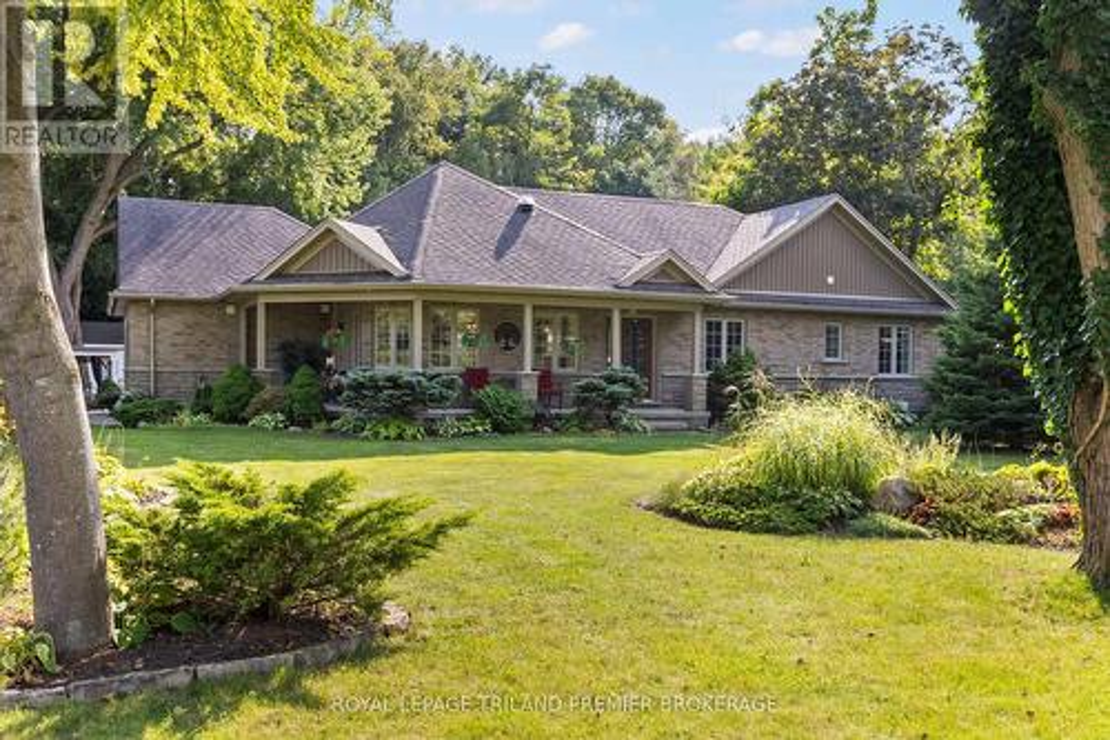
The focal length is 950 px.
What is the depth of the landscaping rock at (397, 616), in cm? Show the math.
Edge pixels: (392, 601), (392, 635)
Actual span ≈ 19.1 cm
Span in the image = 635 - 601 = 34 px
Depth = focal length · actual span / span in the image = 950 · 19.1 / 34 = 533.7 cm
